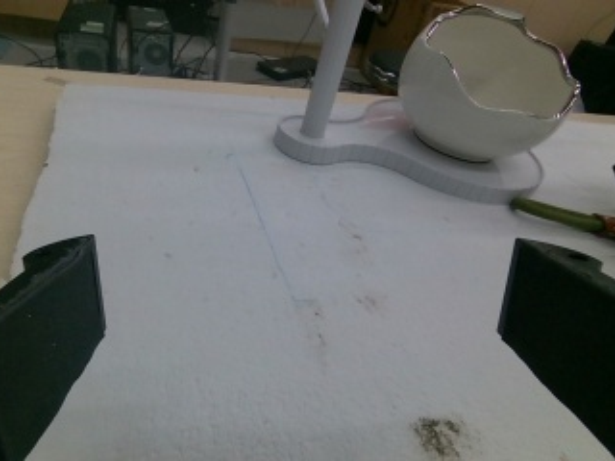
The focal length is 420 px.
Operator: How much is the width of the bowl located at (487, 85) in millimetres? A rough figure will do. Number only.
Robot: 126
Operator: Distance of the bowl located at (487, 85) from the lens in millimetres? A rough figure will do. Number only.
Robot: 391
